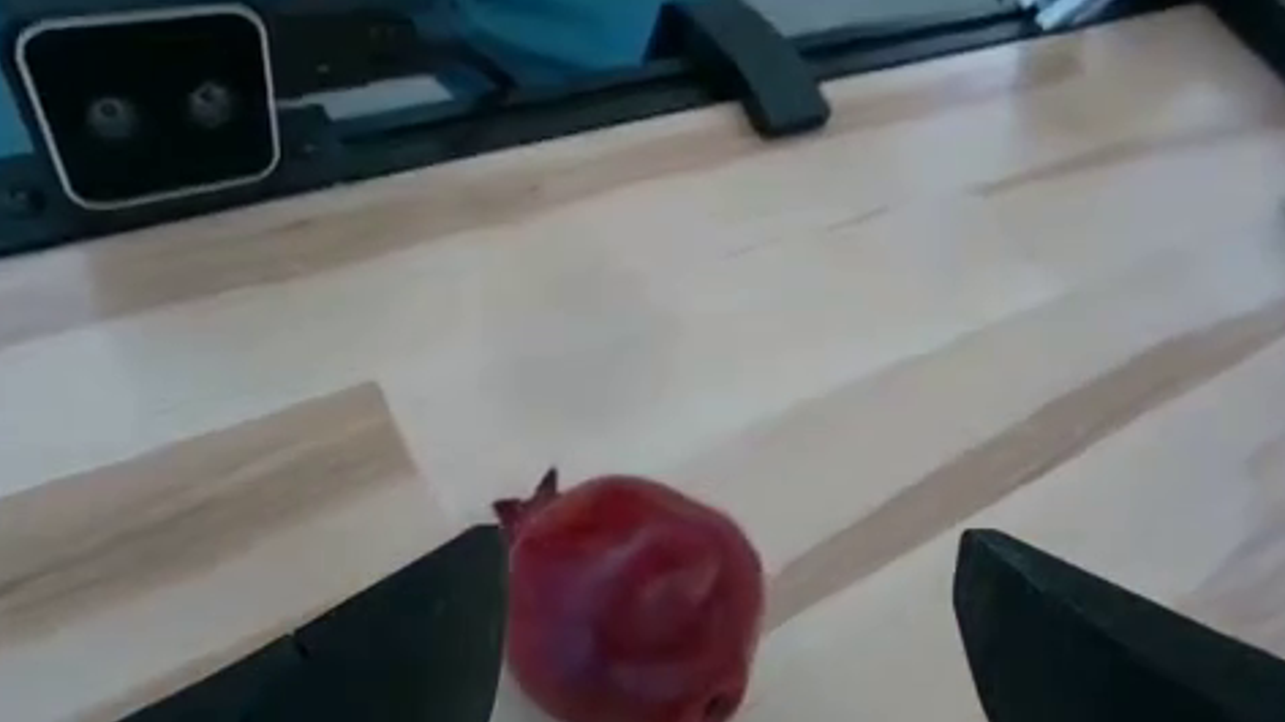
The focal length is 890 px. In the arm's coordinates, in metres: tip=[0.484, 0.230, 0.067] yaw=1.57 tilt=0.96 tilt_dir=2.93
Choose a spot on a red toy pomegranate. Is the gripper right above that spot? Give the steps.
Red toy pomegranate: at (630, 608)
Where the gripper would land: (656, 646)
Offset right in the picture ~ -0.005 m
Offset up in the picture ~ 0.005 m
Picture right, in the arm's axes = (cos(yaw), sin(yaw)) = (cos(1.57), sin(1.57)) = (0.001, 1.000)
Picture up, in the arm's axes = (-sin(yaw), cos(yaw)) = (-1.000, 0.001)
Move = offset right * picture right + offset up * picture up = -0.005 * (0.001, 1.000) + 0.005 * (-1.000, 0.001) = (-0.005, -0.005) m
New position = tip + move = (0.484, 0.230) + (-0.005, -0.005) = (0.479, 0.225) m
Length of the move = sqrt((-0.005)**2 + (-0.005)**2) = 0.007 m
Lined up (within 0.02 m)? 0.007 < 0.02, so yes
